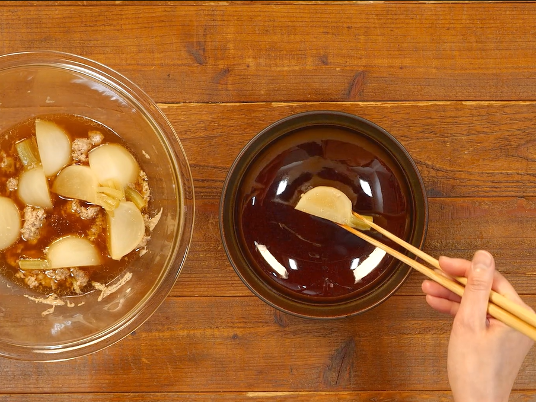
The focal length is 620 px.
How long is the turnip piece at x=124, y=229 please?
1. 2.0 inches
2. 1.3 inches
1
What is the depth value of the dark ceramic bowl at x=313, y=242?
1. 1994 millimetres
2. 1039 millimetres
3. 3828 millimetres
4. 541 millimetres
4
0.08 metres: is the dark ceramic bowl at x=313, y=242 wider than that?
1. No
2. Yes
2
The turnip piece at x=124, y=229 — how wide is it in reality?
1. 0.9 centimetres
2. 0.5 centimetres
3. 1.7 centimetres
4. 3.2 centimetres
4
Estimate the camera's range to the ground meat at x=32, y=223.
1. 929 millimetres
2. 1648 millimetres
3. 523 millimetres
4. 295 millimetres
3
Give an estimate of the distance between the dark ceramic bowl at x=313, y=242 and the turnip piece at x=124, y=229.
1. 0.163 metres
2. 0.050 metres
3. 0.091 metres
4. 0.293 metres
1
